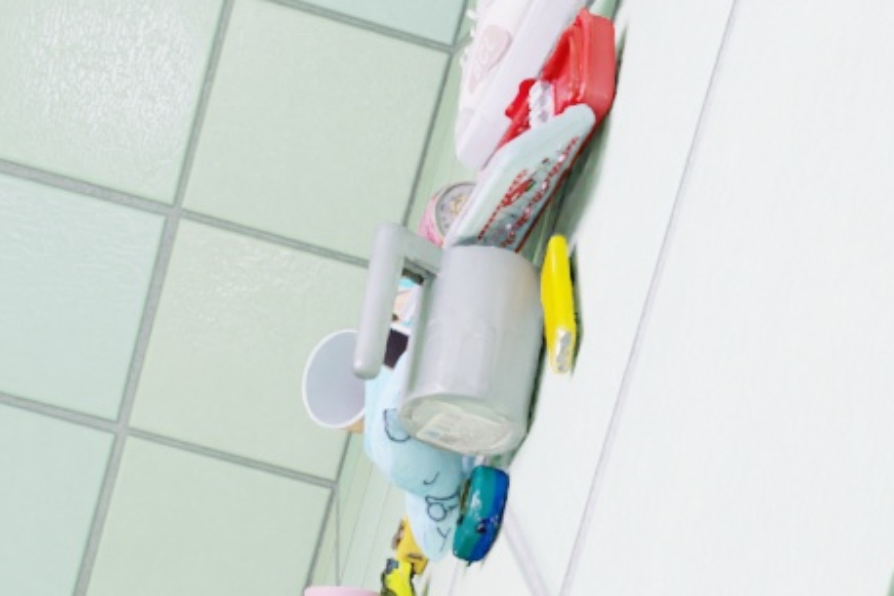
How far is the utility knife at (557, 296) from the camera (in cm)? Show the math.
Edge pixels: (551, 235), (565, 374)
True span across the line of sight ≈ 7.9 cm
Span in pixels = sqrt((565 - 551)^2 + (374 - 235)^2) = 140 px
Focal length ≈ 1790 px
Depth = focal length * true span / span in pixels = 1790 * 7.9 / 140 = 101.0 cm
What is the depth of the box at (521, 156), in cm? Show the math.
Edge pixels: (610, 19), (435, 244)
True span across the line of sight ≈ 18.0 cm
Span in pixels = sqrt((610 - 435)^2 + (244 - 19)^2) = 285 px
Depth = focal length * true span / span in pixels = 1790 * 18.0 / 285 = 113.1 cm
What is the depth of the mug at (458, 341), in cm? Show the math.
Edge pixels: (478, 245), (437, 447)
True span across the line of sight ≈ 12.4 cm
Span in pixels = sqrt((478 - 437)^2 + (447 - 245)^2) = 206 px
Depth = focal length * true span / span in pixels = 1790 * 12.4 / 206 = 107.7 cm
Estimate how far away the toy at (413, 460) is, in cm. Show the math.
Edge pixels: (366, 387), (454, 542)
True span across the line of sight ≈ 11.6 cm
Span in pixels = sqrt((454 - 366)^2 + (542 - 387)^2) = 178 px
Depth = focal length * true span / span in pixels = 1790 * 11.6 / 178 = 116.7 cm
